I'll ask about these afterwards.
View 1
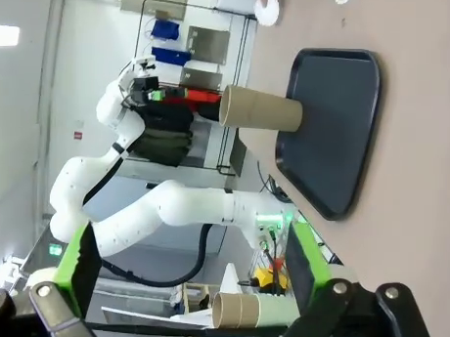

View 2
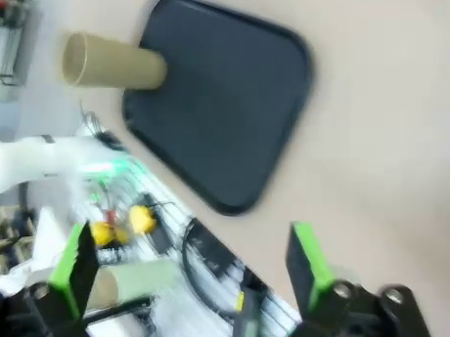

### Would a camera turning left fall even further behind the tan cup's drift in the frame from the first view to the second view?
no

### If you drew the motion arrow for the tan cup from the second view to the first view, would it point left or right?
right

